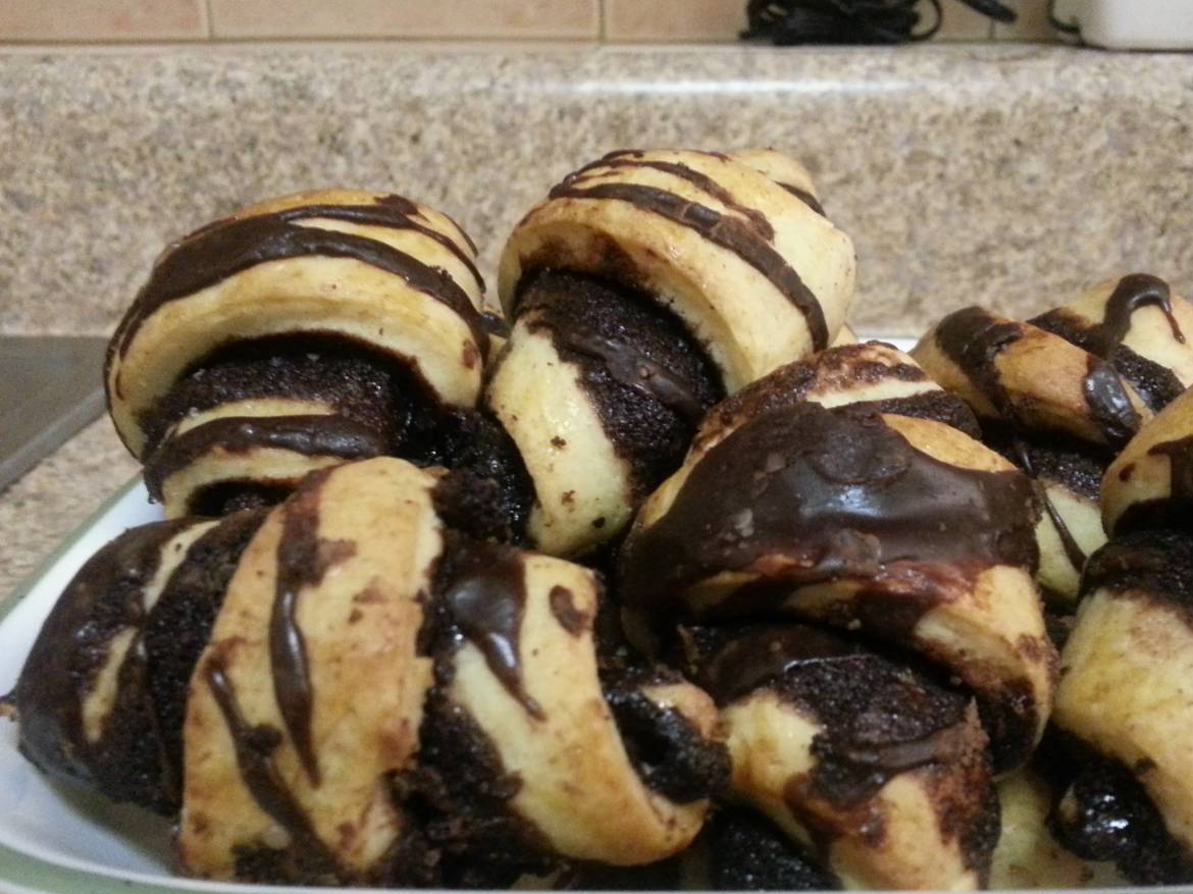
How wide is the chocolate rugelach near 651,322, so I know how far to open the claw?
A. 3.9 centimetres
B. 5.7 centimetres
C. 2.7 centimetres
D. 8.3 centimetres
A
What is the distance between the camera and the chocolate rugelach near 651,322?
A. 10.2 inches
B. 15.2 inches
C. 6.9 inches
A
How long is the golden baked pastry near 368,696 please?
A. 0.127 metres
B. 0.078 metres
B
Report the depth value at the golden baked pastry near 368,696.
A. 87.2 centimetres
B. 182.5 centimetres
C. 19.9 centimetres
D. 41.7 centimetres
C
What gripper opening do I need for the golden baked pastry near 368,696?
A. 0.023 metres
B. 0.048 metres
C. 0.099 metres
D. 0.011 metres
B
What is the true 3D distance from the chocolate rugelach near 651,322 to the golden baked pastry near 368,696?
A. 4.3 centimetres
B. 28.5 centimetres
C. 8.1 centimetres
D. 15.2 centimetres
C
